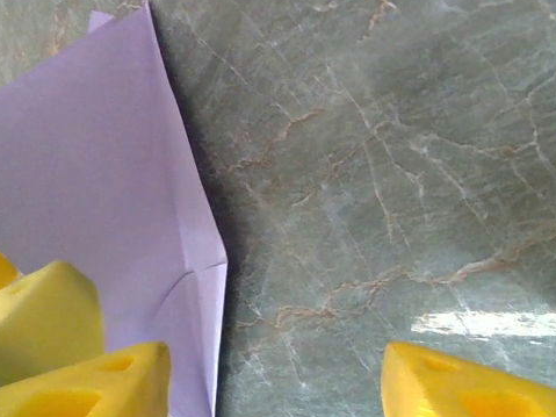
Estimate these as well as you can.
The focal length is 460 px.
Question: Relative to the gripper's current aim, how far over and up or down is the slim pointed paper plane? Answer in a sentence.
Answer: To center the slim pointed paper plane on the tool axis, the gripper moves 74 mm left and 10 mm up.

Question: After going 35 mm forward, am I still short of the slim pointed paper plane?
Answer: yes

